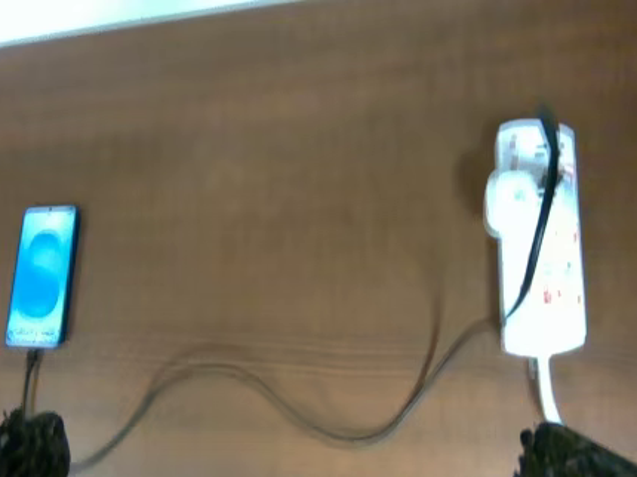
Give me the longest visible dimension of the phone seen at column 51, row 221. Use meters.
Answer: 0.163m
